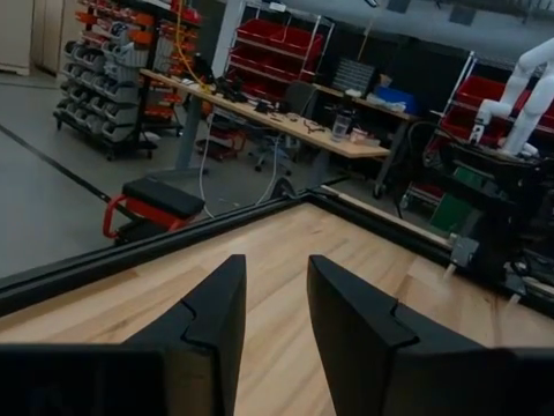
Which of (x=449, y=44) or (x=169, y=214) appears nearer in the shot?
(x=169, y=214)

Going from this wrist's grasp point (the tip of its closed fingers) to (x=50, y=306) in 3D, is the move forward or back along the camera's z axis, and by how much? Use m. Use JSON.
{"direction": "forward", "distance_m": 0.216}

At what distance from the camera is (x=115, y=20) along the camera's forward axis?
11.043ft

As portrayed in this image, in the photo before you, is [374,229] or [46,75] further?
[46,75]

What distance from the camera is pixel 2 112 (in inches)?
135.78

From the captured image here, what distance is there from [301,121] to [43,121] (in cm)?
270.5

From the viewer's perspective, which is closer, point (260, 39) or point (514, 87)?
point (514, 87)

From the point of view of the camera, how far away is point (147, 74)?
10.689ft

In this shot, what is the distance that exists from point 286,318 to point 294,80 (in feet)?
14.921

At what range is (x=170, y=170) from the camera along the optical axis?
11.096 feet

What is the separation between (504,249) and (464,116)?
3816 mm

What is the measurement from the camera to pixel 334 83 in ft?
14.475

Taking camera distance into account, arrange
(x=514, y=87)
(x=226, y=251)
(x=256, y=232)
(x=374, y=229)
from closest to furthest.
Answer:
(x=226, y=251) < (x=256, y=232) < (x=374, y=229) < (x=514, y=87)

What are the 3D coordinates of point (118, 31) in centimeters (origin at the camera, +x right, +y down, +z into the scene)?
(-144.0, -159.7, 328.6)

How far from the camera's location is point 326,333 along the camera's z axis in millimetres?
90

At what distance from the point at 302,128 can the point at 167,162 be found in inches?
70.24

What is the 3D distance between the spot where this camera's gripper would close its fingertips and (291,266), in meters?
0.440

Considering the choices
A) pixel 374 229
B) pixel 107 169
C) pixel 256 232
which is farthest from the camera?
pixel 107 169

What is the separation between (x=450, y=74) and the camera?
413.6cm

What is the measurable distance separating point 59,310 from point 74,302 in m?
0.016

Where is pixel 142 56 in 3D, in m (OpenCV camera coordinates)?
(-1.224, -1.380, 3.314)

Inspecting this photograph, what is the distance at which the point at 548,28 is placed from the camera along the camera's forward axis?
13.630 ft

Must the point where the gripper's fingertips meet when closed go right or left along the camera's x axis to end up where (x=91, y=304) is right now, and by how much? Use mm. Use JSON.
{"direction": "left", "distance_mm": 180}

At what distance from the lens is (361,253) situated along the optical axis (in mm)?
672

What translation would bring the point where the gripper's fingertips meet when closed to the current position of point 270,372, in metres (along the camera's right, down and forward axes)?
(-0.008, 0.133, 0.236)

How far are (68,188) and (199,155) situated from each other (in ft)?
5.298

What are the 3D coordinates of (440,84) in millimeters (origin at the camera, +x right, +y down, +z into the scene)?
(1754, -1327, 4166)
